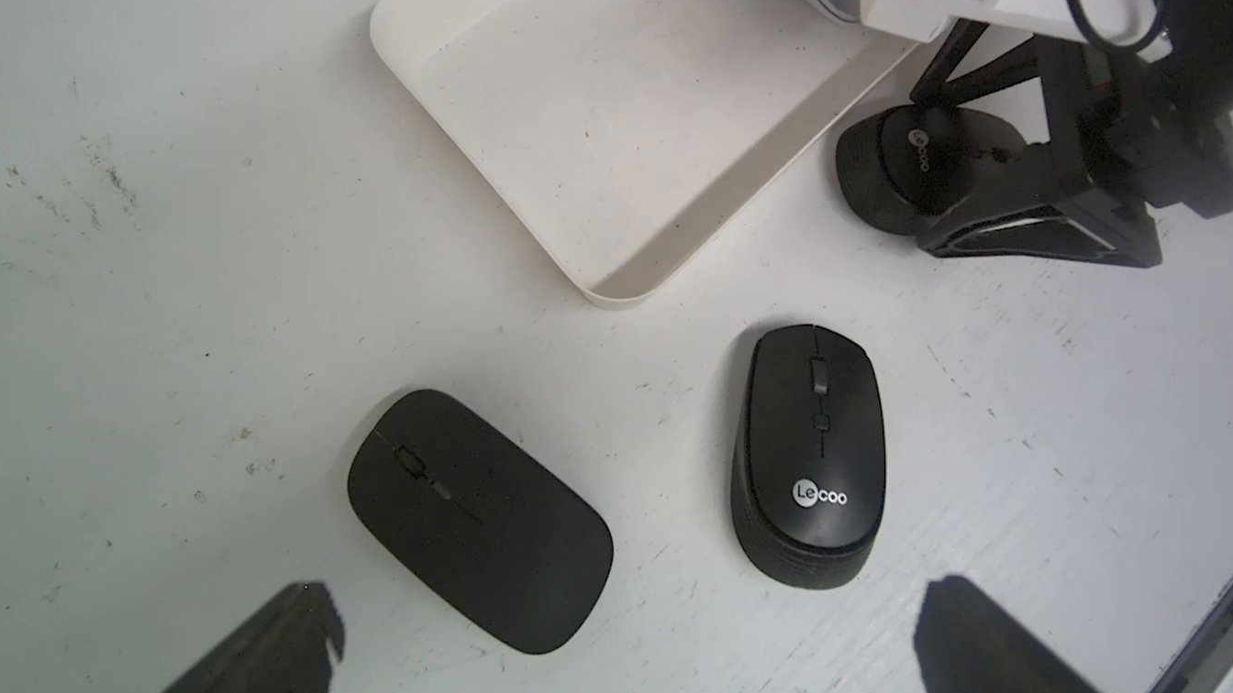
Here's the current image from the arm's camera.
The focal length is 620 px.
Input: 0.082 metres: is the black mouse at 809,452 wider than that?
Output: no
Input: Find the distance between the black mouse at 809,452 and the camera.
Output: about 0.24 metres
